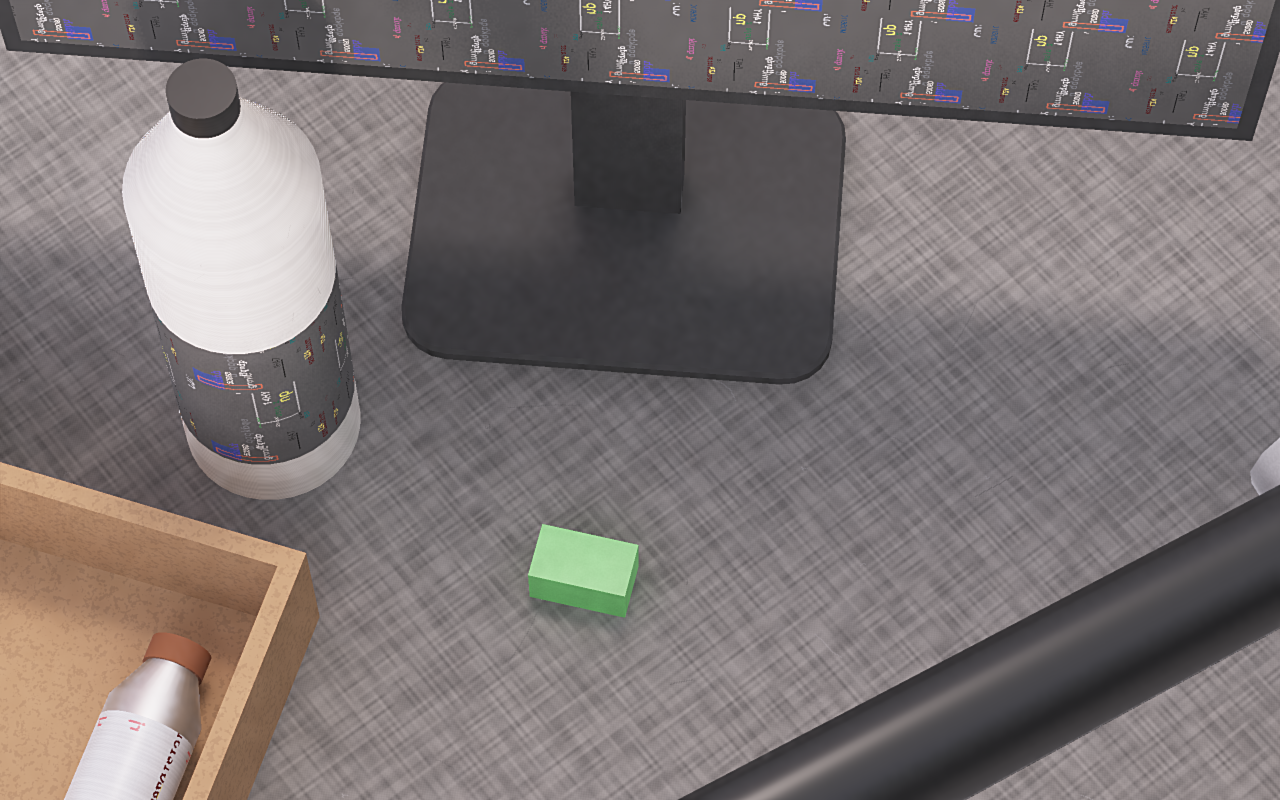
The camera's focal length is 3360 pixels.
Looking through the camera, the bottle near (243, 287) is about 1.48 metres away.
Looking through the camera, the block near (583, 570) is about 1.62 metres away.
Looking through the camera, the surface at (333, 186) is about 1.75 metres away.
